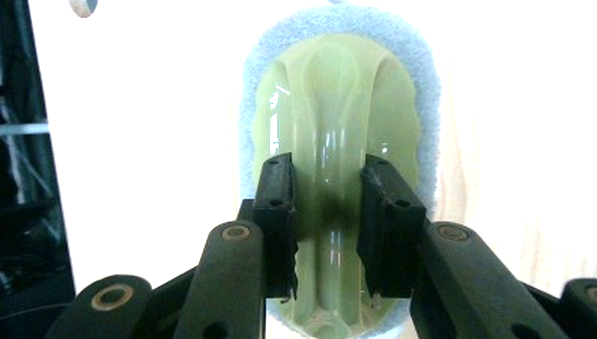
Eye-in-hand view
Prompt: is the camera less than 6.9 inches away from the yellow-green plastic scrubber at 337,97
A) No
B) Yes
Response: B

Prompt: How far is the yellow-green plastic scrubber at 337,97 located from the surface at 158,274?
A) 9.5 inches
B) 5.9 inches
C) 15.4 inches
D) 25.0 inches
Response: A

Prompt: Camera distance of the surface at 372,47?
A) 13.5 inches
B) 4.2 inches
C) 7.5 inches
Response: B

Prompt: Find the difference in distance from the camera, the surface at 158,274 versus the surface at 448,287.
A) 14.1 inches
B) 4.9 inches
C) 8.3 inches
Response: C

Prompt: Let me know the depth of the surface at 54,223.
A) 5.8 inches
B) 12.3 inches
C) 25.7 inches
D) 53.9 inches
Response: D

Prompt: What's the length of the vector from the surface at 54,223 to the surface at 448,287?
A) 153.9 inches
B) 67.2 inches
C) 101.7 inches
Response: B

